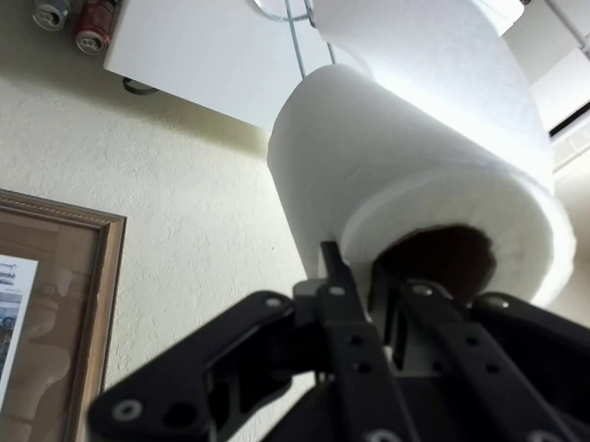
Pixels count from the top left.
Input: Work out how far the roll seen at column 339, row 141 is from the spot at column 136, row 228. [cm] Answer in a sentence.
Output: Going straight from the roll seen at column 339, row 141 to the spot at column 136, row 228 covers 59 centimetres.
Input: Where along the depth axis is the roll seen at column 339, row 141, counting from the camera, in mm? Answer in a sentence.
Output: Relative to the camera, the roll seen at column 339, row 141 sits at a depth of 177 millimetres.
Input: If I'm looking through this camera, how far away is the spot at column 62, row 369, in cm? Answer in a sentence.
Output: The camera sees the spot at column 62, row 369 at a depth of 53 centimetres.
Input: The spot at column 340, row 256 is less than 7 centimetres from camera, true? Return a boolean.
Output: False
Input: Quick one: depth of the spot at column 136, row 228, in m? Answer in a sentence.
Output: In camera coordinates, the spot at column 136, row 228 has a depth of 0.70 metres.
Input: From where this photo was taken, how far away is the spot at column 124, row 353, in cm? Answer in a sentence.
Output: From the lens, the spot at column 124, row 353 is about 58 centimetres away.
